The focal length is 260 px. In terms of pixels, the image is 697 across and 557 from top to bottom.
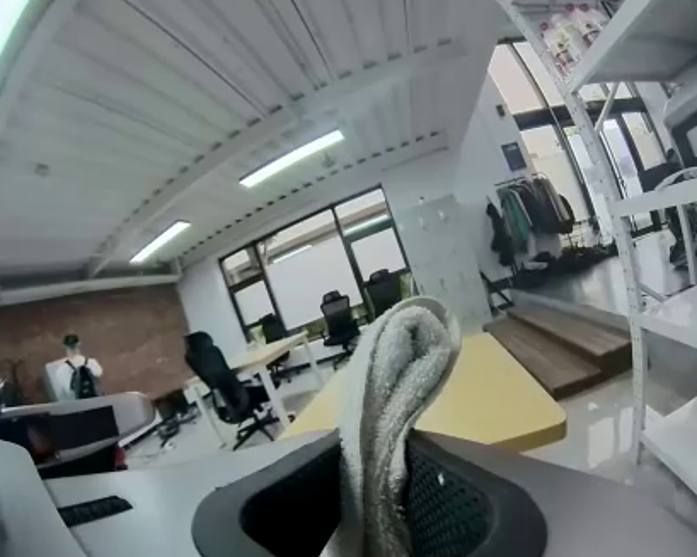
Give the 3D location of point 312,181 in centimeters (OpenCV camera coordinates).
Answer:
(-59.6, -159.6, 414.5)

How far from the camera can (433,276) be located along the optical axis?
131.95 inches

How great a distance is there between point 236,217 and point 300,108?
2650mm

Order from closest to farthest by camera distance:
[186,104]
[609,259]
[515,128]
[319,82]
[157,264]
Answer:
[186,104] < [319,82] < [609,259] < [515,128] < [157,264]

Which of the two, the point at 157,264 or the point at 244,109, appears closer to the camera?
the point at 244,109

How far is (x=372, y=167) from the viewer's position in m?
3.928

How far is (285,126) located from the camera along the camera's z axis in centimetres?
226.3

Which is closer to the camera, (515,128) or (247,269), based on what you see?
(515,128)

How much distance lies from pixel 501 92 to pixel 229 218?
518.9cm

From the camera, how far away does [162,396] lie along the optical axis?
142.57 inches

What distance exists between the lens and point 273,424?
2.265 meters

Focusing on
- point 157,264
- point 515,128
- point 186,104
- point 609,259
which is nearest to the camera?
point 186,104

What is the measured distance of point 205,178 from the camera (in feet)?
8.392

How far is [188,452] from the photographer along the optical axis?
7.439 ft

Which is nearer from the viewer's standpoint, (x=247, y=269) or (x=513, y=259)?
(x=513, y=259)

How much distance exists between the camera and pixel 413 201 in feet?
12.707

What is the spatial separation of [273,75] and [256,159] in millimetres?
1225

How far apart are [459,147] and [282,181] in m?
2.739

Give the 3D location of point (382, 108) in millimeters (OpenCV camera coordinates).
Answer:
(358, -1990, 2726)

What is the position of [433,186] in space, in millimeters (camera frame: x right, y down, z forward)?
(1287, -1441, 3759)

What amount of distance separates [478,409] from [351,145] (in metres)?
3.657

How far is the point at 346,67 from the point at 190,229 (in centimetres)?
342.4

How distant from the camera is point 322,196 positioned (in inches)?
174.69
